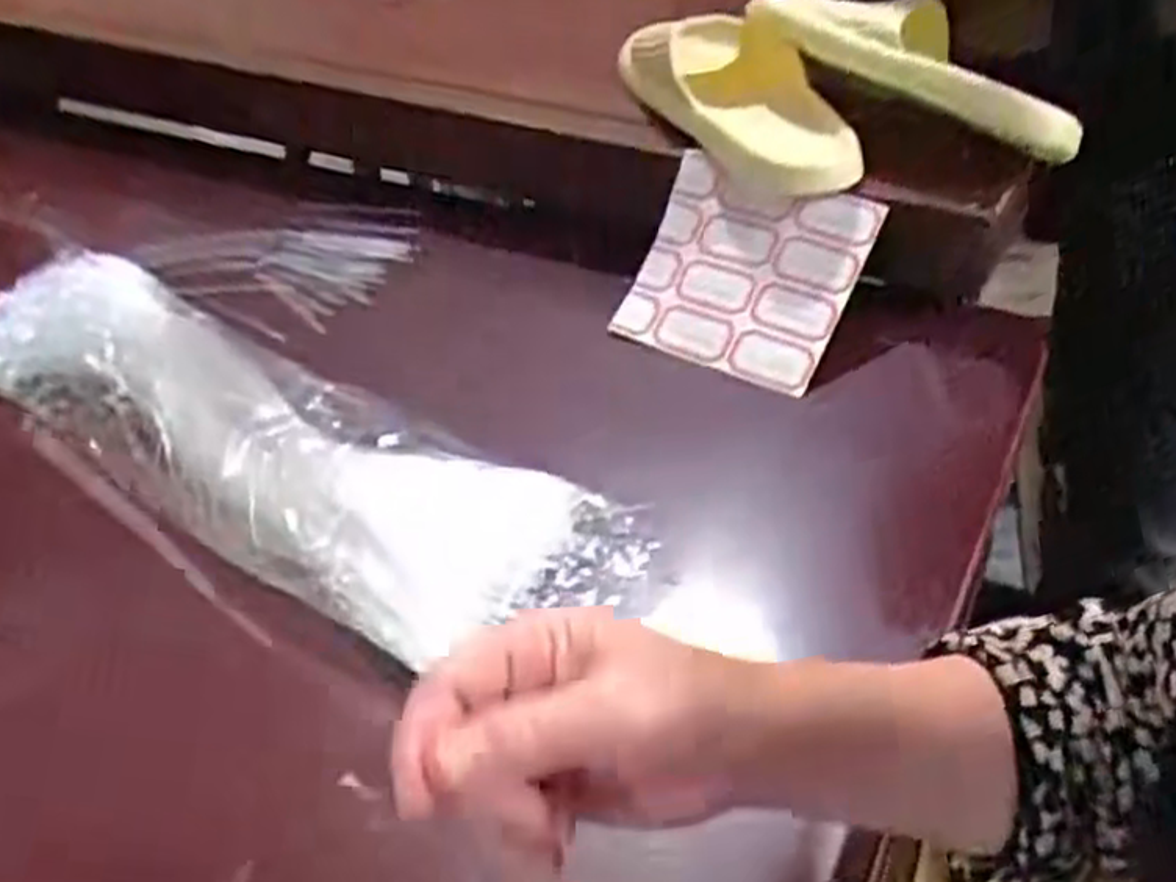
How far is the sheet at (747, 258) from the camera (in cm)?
69.7
